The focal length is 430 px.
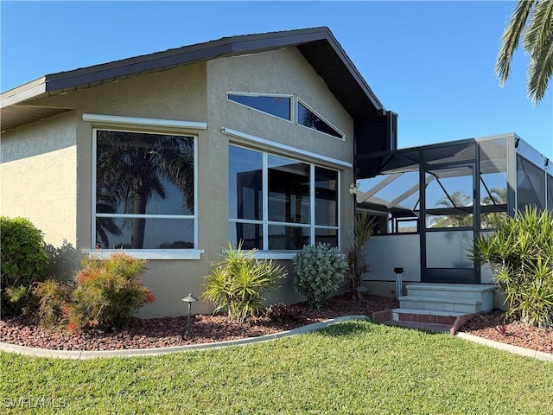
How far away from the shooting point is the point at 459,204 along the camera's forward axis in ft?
33.6

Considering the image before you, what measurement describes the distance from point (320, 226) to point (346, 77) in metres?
3.90

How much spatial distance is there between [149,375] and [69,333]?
1.95m

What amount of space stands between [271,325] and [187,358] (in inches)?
80.8

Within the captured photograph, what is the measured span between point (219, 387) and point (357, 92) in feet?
28.8

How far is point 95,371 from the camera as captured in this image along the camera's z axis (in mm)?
5055

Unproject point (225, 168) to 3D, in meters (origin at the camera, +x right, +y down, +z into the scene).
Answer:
(-1.00, -0.78, 8.54)

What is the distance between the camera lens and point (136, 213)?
309 inches

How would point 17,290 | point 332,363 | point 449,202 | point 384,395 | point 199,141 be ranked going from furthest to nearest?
point 449,202
point 199,141
point 17,290
point 332,363
point 384,395

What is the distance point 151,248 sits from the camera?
309 inches

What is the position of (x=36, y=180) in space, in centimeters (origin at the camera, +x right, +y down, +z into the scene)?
(-462, -52, 831)

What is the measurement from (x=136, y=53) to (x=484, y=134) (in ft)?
25.6

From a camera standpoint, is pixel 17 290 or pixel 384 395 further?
pixel 17 290

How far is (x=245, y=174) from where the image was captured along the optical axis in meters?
9.17

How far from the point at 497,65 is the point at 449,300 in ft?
22.1

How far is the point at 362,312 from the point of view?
9039 millimetres

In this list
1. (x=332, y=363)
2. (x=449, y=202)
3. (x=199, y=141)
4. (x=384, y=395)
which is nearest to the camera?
(x=384, y=395)

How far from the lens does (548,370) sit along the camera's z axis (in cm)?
584

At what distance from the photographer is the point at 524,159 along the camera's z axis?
10.5 m

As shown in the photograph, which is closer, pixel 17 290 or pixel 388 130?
pixel 17 290

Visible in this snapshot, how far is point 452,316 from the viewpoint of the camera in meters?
8.41

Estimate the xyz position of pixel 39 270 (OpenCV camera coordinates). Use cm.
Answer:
(-406, 107, 739)
